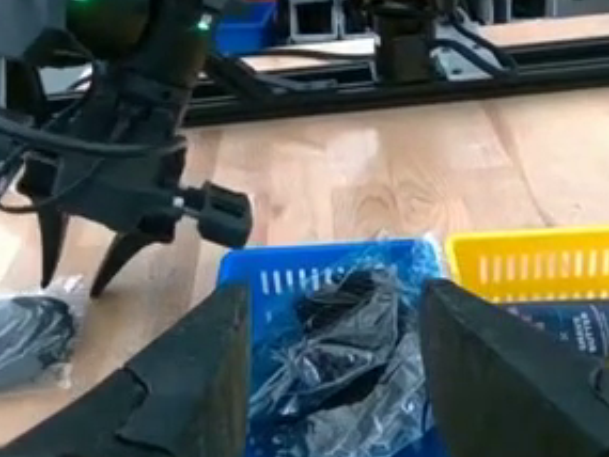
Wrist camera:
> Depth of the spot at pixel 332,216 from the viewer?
0.501 m.
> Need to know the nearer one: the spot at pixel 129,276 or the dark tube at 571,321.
The dark tube at 571,321.
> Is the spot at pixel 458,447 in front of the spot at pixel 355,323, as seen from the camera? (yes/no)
Yes.
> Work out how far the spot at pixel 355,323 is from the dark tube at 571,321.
0.112 m.
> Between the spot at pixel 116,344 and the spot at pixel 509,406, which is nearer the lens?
The spot at pixel 509,406.
